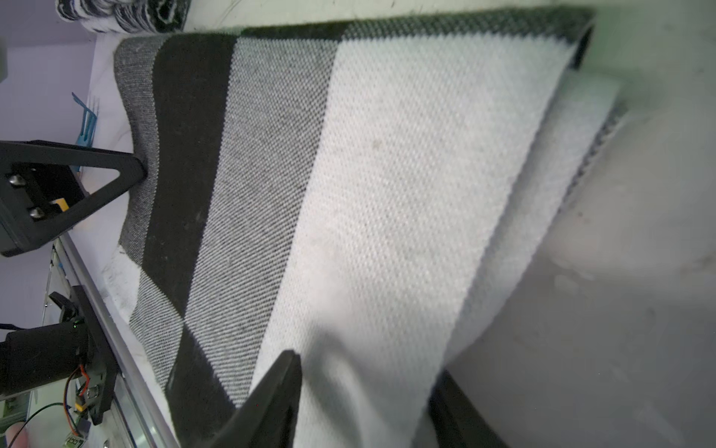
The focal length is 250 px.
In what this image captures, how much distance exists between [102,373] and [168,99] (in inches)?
11.98

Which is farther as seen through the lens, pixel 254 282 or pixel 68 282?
pixel 68 282

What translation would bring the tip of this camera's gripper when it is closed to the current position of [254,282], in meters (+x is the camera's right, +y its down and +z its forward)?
(-0.051, -0.021, 0.032)

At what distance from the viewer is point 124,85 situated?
0.217m

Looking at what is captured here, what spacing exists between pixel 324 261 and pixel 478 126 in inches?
2.70

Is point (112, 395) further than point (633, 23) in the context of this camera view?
Yes

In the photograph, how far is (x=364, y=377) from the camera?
9.2 cm

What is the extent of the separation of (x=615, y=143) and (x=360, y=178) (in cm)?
7.6

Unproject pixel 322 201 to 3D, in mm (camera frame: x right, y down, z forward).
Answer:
(-13, -7, 101)

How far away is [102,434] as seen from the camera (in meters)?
0.282

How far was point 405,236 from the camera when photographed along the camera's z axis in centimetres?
8.2

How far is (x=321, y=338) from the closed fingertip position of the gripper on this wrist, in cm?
1.7

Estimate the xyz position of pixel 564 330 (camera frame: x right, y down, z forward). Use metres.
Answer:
(0.065, 0.031, 0.077)

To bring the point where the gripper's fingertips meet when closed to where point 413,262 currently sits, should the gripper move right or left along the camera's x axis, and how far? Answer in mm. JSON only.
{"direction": "right", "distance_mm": 19}

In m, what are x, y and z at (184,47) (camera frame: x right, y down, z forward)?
(-0.111, -0.105, 0.164)

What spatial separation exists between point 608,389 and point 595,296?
0.079 feet

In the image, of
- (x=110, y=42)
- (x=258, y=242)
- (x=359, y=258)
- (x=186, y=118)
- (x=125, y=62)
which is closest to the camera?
(x=359, y=258)

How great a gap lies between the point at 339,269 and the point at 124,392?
33.0cm

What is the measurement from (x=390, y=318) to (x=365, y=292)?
0.012 m

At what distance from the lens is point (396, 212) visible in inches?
3.24

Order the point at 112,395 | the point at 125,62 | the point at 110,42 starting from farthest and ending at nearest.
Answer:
the point at 110,42
the point at 112,395
the point at 125,62

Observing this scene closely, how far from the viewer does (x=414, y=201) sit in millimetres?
79

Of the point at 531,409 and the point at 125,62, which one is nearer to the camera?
the point at 531,409

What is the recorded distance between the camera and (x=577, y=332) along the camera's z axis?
0.247 ft

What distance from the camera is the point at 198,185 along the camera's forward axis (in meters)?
0.158

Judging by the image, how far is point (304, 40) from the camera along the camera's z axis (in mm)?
105

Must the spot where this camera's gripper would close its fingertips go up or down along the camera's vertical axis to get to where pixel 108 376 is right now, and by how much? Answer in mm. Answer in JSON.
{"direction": "down", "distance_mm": 110}
